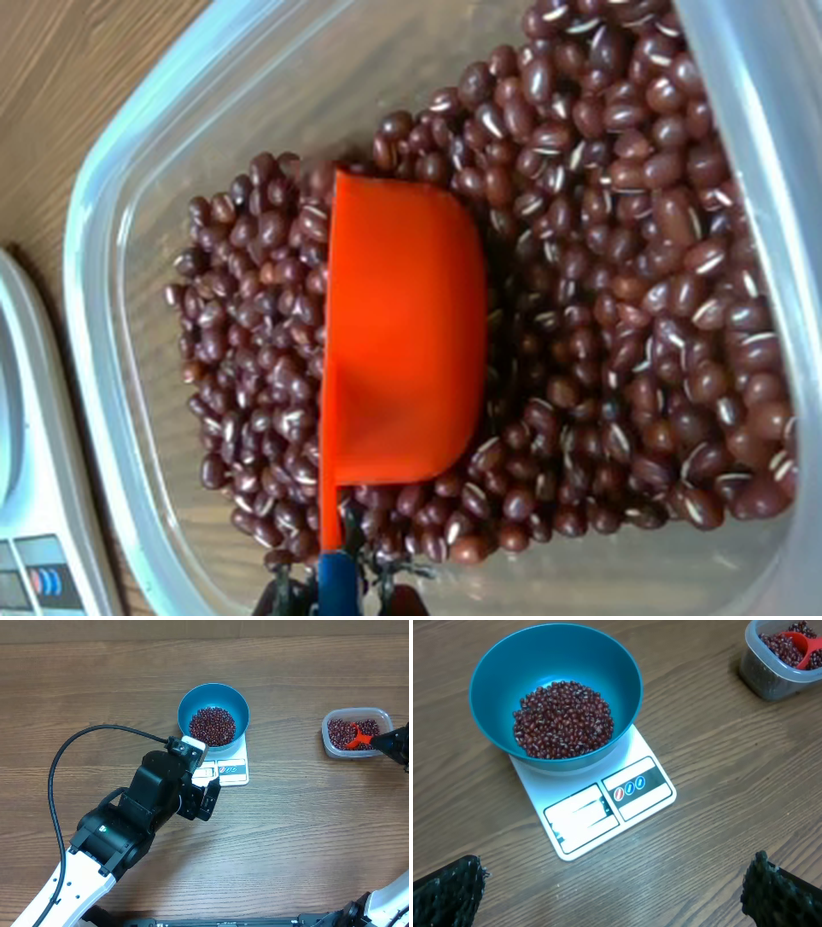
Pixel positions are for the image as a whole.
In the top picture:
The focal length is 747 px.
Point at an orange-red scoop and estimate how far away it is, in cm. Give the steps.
Pixel: (403, 319)
Edges: (398, 483), (412, 183)
Apparent span = √((412 - 398)² + (483 - 183)²) = 300 px
True span ≈ 5.4 cm
Distance = focal length × true span / apparent span = 747 × 5.4 / 300 = 13.4 cm
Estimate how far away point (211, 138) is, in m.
0.149
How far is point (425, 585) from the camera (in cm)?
20.6
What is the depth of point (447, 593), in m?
0.203
